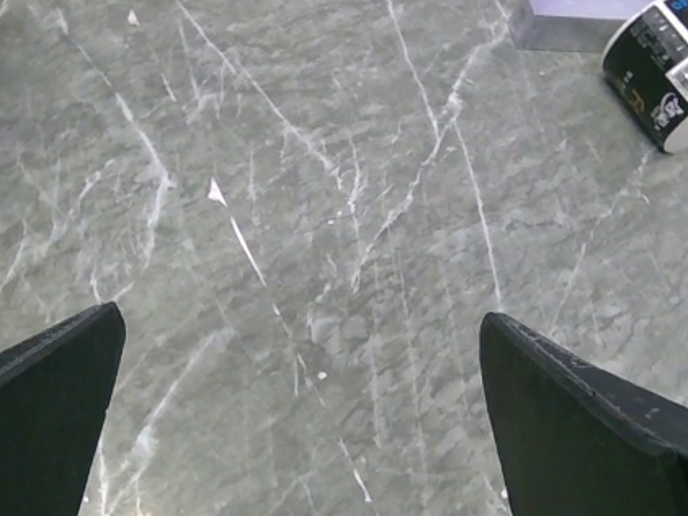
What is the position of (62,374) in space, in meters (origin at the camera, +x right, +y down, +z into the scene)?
(-0.052, 0.022, 0.116)

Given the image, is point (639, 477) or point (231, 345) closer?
point (639, 477)

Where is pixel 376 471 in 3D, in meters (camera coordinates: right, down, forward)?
(0.021, 0.137, 0.415)

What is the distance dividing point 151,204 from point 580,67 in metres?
0.43

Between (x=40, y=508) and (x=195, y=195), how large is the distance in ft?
1.29

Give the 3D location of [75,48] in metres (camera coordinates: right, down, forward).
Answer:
(-0.227, -0.178, 0.529)

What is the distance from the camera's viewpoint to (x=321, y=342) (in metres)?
0.45

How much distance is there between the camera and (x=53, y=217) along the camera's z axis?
1.493 ft

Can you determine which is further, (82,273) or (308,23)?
(308,23)

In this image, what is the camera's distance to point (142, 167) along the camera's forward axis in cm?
48.8

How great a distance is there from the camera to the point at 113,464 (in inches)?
15.28

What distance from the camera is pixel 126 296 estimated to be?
0.44 metres

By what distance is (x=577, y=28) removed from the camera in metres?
0.60

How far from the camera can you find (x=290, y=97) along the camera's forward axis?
1.786 ft

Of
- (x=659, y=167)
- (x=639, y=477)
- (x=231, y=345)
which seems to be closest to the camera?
(x=639, y=477)

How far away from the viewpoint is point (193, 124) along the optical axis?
1.685ft

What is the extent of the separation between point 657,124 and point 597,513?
1.803 feet

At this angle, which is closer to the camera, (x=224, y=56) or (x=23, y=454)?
(x=23, y=454)

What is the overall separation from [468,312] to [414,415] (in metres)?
0.09

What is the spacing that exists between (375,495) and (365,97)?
1.077 feet

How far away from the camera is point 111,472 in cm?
38.6

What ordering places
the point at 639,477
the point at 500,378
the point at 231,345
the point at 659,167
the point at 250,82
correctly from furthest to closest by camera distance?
the point at 659,167 → the point at 250,82 → the point at 231,345 → the point at 500,378 → the point at 639,477

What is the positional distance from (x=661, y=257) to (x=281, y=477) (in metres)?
0.36
